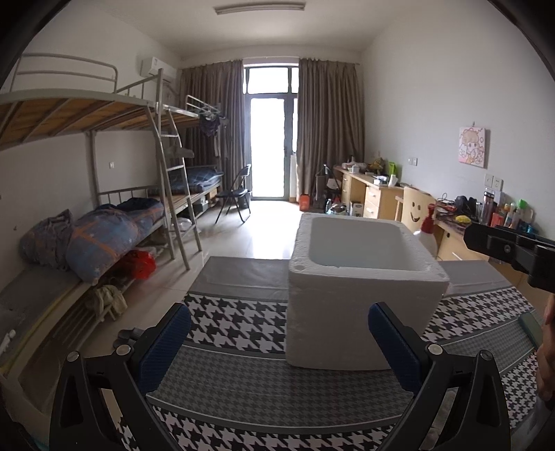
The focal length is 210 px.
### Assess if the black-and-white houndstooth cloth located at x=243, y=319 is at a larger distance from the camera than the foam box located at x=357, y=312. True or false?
True.

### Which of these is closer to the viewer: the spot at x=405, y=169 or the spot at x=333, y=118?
In the depth comparison of the spot at x=405, y=169 and the spot at x=333, y=118, the closer one is the spot at x=405, y=169.

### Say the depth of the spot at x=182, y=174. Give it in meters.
From the lens, the spot at x=182, y=174 is about 1.81 meters away.

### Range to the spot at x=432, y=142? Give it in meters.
Seen from the camera, the spot at x=432, y=142 lies at a depth of 1.47 meters.

